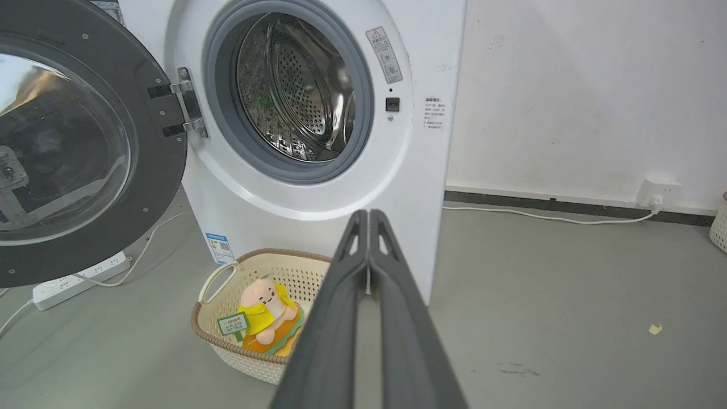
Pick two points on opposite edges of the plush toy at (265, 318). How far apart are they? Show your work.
Physical span ~ 14.0 cm
Edge pixels: (243, 290), (285, 344)
Apparent span = sqrt((285 - 243)**2 + (344 - 290)**2) = 68 px
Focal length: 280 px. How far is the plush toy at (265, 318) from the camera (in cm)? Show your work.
Distance = focal length * physical span / apparent span = 280 * 14.0 / 68 = 57.6 cm
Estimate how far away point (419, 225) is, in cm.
53.4
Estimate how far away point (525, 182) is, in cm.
96.8
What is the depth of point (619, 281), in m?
0.707
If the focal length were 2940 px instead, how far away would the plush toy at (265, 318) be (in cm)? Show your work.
Distance = focal length * physical span / apparent span = 2940 * 14.0 / 68 = 605.3 cm
